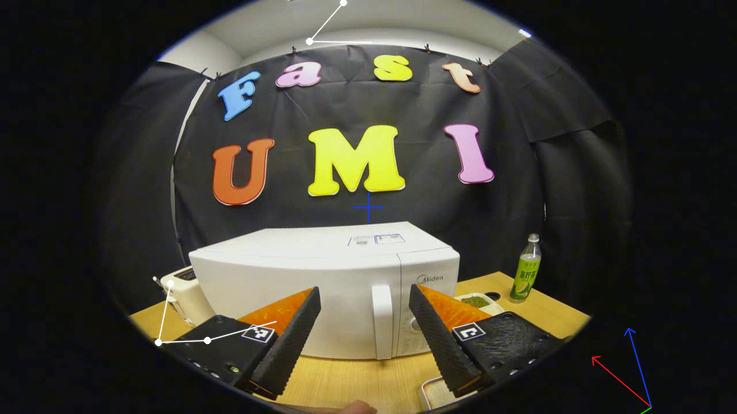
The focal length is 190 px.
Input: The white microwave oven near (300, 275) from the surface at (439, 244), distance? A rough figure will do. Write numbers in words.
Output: Seven inches
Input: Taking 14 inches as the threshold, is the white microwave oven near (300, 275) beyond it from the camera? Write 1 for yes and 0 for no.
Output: 0
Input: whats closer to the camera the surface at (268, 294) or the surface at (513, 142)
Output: The surface at (268, 294)
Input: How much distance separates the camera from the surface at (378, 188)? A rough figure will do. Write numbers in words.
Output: Twenty-four inches
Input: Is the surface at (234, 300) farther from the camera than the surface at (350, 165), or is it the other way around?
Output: The surface at (350, 165)
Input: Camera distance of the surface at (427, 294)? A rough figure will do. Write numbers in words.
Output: Five inches
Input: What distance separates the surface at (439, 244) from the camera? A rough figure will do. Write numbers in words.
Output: Nine inches
